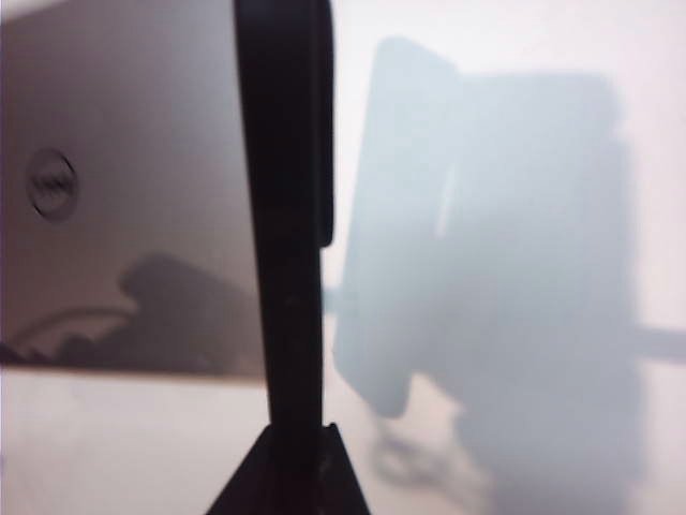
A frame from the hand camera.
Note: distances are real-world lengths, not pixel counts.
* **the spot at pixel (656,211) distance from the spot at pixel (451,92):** 10 cm
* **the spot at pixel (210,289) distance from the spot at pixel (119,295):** 6 cm
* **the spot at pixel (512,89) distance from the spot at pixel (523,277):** 8 cm
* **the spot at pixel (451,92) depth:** 22 cm
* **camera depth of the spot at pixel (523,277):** 22 cm
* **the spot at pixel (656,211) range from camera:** 20 cm
